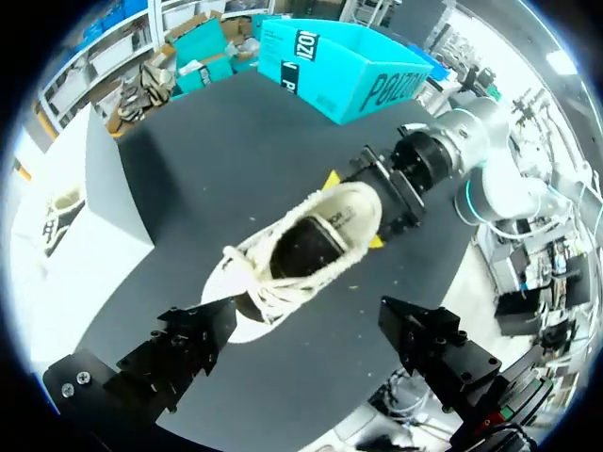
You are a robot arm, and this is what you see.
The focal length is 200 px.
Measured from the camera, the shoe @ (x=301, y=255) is 19 centimeters away.
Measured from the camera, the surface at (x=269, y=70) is 34 centimeters away.
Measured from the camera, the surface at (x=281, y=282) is 16 centimeters away.
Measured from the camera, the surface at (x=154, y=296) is 20 centimeters away.
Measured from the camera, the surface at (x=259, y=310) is 17 centimeters away.
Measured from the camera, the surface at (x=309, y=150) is 32 centimeters away.
